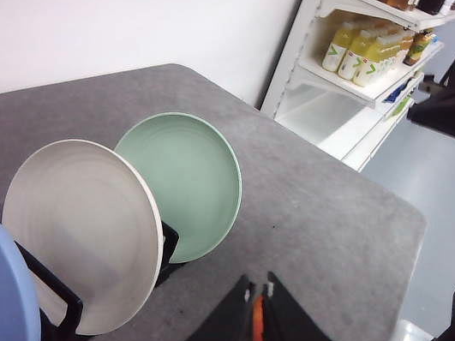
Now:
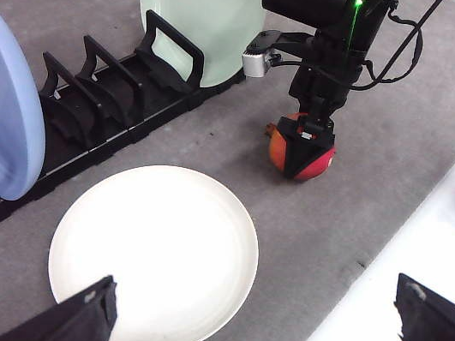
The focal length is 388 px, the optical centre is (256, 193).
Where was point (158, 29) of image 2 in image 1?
hidden
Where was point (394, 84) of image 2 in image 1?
[330, 246]
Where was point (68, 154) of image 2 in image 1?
out of view
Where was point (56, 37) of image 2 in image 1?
hidden
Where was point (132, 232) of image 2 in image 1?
out of view
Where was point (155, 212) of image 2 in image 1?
out of view
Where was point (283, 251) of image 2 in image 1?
out of view
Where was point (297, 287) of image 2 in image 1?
out of view
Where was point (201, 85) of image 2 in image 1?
[171, 261]
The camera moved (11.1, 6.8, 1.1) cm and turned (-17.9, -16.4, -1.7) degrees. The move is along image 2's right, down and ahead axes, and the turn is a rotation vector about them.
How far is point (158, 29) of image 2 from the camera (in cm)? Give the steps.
Same point in image 1: hidden, so can't triangulate
Estimated depth: about 52.2 cm
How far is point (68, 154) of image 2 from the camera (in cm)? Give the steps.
Same point in image 1: out of view, so can't triangulate
Estimated depth: about 45.2 cm
